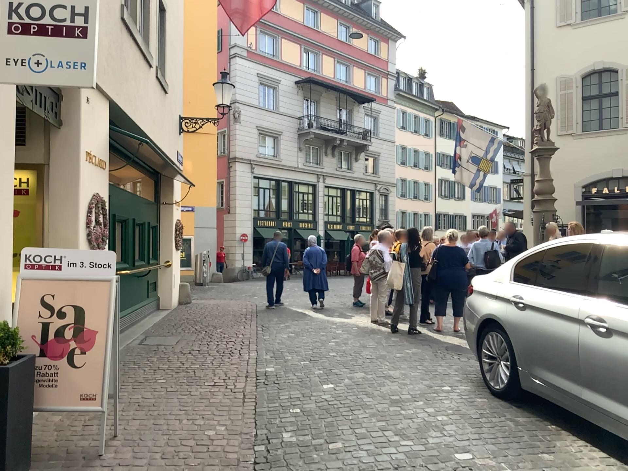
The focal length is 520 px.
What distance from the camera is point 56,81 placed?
3.35m

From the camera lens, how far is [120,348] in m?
3.81

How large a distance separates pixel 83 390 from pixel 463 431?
266cm

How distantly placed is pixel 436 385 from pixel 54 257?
11.5ft

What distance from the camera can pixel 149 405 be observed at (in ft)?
14.4

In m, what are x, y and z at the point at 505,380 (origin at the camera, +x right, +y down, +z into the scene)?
(1.67, 1.23, 4.45)

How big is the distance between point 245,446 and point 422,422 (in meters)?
1.35

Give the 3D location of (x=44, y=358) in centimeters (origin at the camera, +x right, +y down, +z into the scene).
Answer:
(-178, 82, 351)

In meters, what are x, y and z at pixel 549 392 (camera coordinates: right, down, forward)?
(1.77, 1.15, 3.85)

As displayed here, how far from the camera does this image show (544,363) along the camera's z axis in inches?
152

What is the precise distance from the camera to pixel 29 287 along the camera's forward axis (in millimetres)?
3580

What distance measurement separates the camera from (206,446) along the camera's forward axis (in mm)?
3656

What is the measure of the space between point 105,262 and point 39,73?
4.30 ft

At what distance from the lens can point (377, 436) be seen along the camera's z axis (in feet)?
12.2

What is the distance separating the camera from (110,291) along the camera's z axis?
3.63 metres

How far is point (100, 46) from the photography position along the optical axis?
3.40 meters
